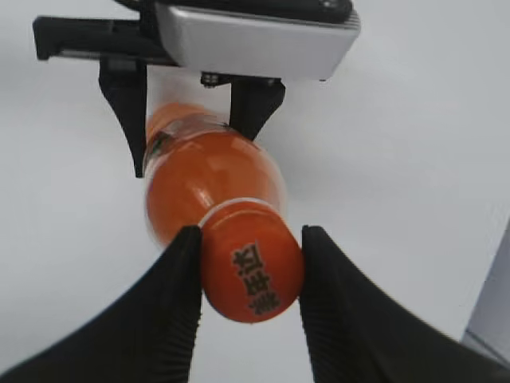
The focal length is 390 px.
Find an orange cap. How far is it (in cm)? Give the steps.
Location: (252, 257)
Opposite edges: (253, 201), (253, 322)
Size in the image = 322 - 201 = 121 px
True size ≈ 3.4 cm
Depth = focal length * true size / size in the image = 390 * 3.4 / 121 = 11.0 cm
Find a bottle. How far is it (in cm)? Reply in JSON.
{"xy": [213, 181], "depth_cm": 14.4}
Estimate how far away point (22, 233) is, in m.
0.314
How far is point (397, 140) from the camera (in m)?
0.375
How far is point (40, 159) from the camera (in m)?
0.307
